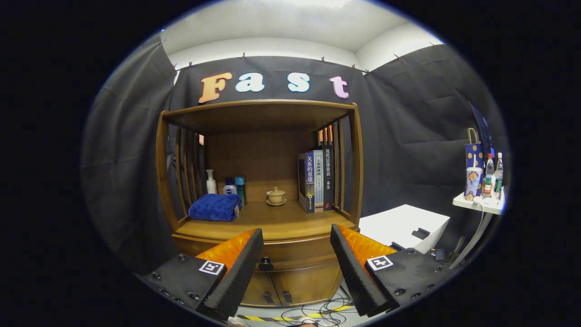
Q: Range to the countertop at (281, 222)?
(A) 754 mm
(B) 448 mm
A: (B) 448 mm
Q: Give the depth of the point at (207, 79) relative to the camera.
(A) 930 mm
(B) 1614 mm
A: (A) 930 mm
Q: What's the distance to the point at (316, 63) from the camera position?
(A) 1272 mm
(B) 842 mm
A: (A) 1272 mm
